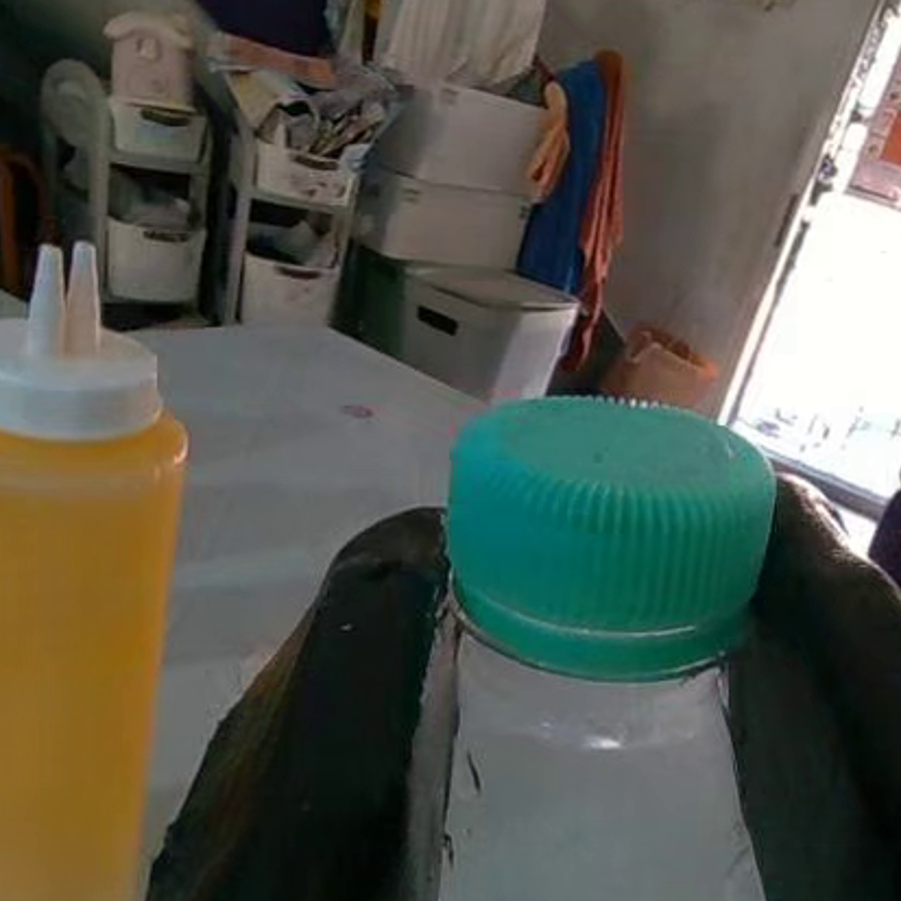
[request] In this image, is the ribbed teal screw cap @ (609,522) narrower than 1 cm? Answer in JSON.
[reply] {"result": false}
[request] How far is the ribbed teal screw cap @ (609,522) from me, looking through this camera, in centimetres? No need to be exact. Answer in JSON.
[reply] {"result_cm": 7}
